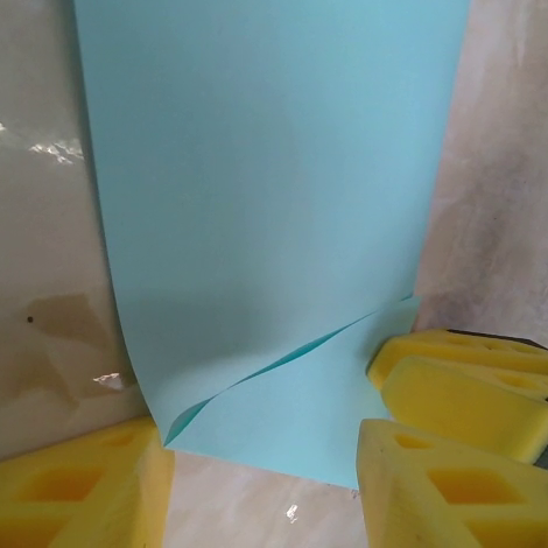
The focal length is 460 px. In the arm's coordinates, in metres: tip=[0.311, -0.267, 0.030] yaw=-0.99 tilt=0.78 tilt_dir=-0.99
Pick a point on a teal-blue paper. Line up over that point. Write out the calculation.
Teal-blue paper: at (268, 121)
Going straight down, the gripper lands at: (221, 404)
Gap right in the picture ≈ 0.015 m
Gap up in the picture ≈ 0.059 m
Picture right, in the arm's axes = (cos(yaw), sin(yaw)) = (cos(-0.99), sin(-0.99)) = (0.549, -0.836)
Picture up, in the arm's axes = (-sin(yaw), cos(yaw)) = (0.836, 0.549)
Move = gap right * picture right + gap up * picture up = 0.015 * (0.549, -0.836) + 0.059 * (0.836, 0.549) = (0.058, 0.020) m
Target = tip + move = (0.311, -0.267) + (0.058, 0.020) = (0.369, -0.247) m
Length of the move = sqrt(0.058^2 + 0.020^2) = 0.061 m
Lined up already (within 0.02 m)? 0.061 >= 0.02, so no
